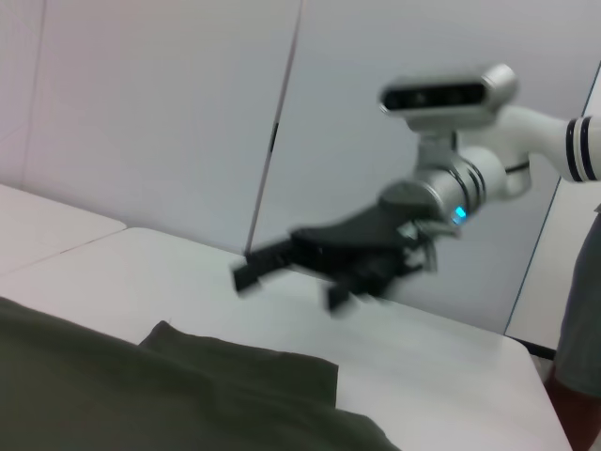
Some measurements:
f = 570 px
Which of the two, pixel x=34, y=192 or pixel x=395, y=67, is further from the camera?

pixel x=34, y=192

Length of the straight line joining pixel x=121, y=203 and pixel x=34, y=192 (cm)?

14.6

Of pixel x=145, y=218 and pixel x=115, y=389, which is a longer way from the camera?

pixel x=145, y=218

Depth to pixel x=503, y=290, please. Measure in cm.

77.4

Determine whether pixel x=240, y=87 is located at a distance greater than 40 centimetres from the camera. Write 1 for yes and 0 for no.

1

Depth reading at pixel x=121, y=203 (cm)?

86.3

